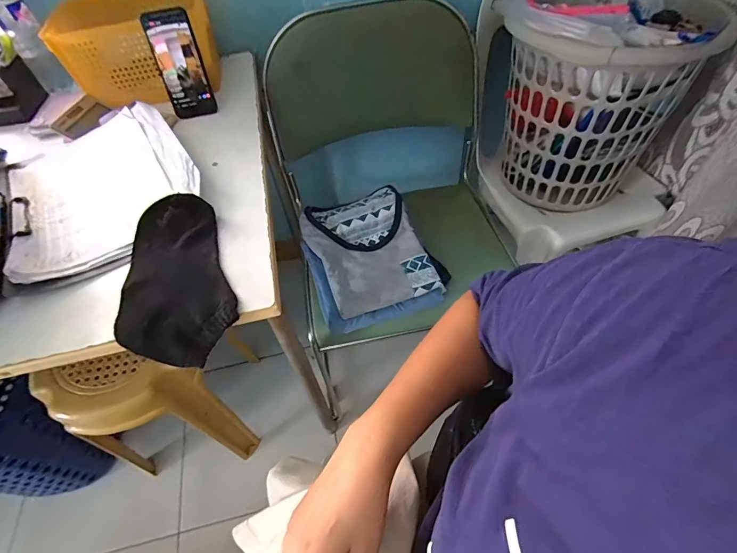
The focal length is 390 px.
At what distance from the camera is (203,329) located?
438mm

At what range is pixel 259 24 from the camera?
2.712 ft

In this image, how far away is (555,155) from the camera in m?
0.798

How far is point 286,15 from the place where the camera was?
0.821 m

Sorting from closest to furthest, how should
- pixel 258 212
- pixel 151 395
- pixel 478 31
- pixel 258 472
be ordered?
pixel 258 212 < pixel 151 395 < pixel 478 31 < pixel 258 472

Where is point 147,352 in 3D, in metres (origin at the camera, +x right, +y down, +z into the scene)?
(-0.249, 0.086, 0.442)

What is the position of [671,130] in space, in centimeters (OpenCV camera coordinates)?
(66.8, -32.1, 86.5)

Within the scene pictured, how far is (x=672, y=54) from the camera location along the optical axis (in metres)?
0.594

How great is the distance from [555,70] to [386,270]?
0.481 m

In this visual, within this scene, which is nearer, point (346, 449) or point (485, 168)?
point (346, 449)

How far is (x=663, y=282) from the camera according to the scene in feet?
0.624

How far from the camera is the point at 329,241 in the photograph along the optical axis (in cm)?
76.1

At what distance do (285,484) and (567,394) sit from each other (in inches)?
14.86

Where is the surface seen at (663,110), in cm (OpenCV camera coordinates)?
(55.4, -31.1, 73.6)

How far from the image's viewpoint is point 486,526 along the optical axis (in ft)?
0.757

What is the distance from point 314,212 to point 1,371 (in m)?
0.553

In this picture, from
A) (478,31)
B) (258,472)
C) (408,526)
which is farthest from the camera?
(258,472)

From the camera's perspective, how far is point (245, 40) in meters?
0.844

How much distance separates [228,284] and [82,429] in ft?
1.574

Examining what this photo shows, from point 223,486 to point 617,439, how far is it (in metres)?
1.022

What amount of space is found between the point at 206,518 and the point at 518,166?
1.111m

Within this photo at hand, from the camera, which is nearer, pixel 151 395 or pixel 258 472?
pixel 151 395

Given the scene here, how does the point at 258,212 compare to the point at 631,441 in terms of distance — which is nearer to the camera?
the point at 631,441
